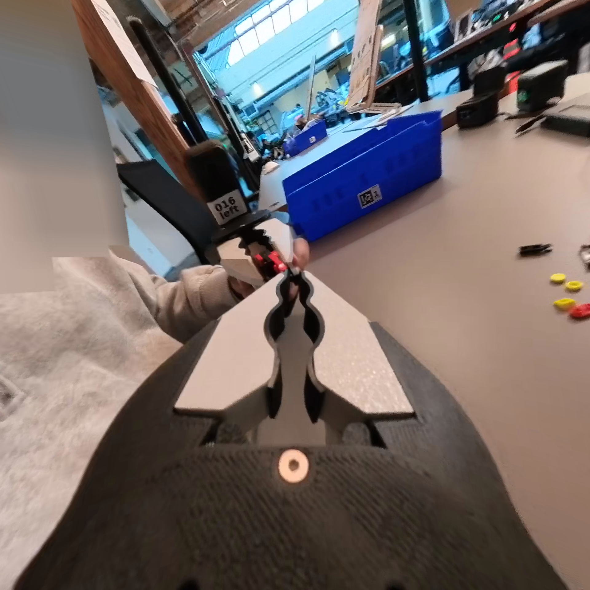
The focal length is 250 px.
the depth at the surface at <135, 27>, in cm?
53.9 cm
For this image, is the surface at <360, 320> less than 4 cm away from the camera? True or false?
false
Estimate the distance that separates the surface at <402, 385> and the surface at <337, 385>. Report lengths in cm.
1.8 cm
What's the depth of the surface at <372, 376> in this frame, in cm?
7.3 cm
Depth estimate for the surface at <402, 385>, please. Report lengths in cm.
7.0 cm
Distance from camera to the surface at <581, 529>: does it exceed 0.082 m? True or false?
true
